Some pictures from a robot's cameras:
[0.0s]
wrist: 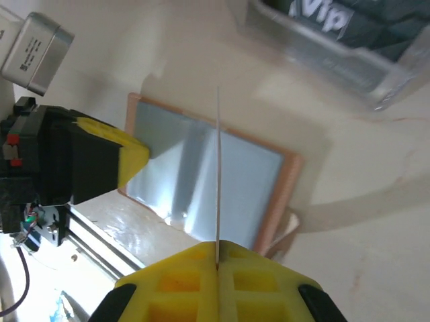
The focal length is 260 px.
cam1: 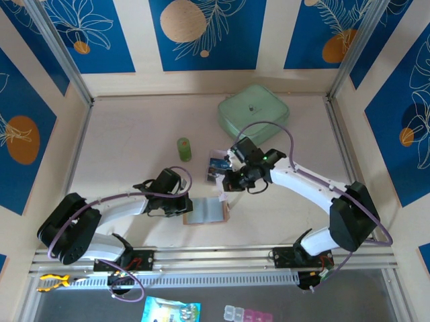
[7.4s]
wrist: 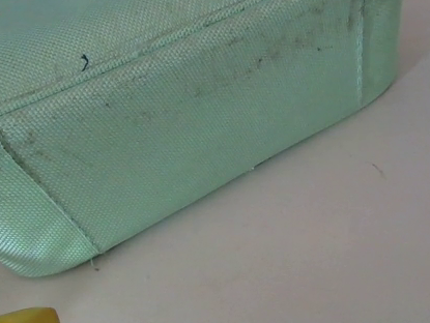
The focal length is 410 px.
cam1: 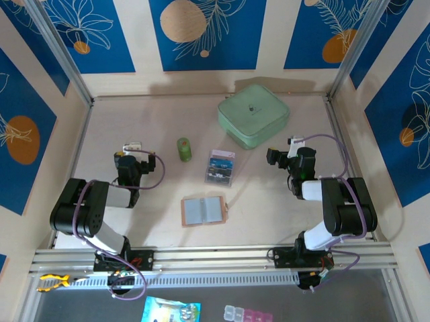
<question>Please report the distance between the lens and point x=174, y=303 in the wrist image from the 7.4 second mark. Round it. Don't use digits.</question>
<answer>seven inches</answer>
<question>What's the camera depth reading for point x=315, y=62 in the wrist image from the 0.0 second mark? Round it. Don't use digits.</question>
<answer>six inches</answer>
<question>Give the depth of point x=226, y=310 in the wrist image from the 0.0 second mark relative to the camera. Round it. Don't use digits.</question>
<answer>two inches</answer>
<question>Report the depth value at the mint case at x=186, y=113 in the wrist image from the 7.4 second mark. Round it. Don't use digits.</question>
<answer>seven inches</answer>
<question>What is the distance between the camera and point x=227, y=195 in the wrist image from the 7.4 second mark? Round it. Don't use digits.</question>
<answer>eight inches</answer>
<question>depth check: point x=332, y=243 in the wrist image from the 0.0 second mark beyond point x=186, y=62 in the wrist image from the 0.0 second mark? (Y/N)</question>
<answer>N</answer>
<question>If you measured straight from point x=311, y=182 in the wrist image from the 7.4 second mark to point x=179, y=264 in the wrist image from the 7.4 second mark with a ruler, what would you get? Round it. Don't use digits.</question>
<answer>three inches</answer>
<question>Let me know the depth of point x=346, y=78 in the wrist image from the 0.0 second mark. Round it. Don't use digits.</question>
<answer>six inches</answer>
